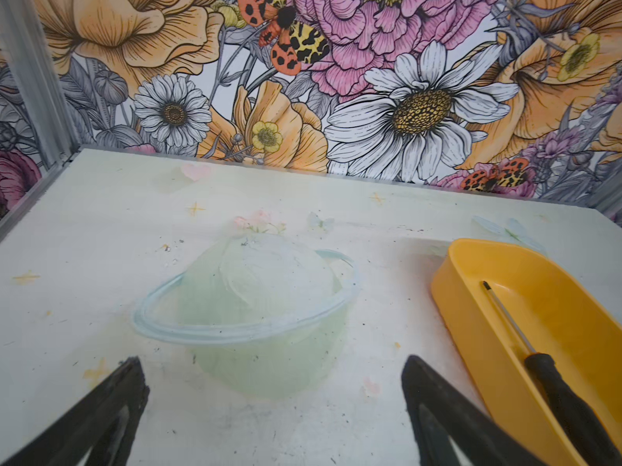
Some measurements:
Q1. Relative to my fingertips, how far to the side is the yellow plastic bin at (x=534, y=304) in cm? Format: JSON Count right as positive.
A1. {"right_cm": 35.7}

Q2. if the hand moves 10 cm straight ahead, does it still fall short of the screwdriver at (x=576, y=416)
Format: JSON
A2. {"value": false}

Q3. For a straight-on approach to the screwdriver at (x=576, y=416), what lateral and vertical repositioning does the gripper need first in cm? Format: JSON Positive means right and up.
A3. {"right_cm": 29.2, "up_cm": -18.0}

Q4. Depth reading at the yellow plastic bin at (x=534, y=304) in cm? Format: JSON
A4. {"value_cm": 35.9}

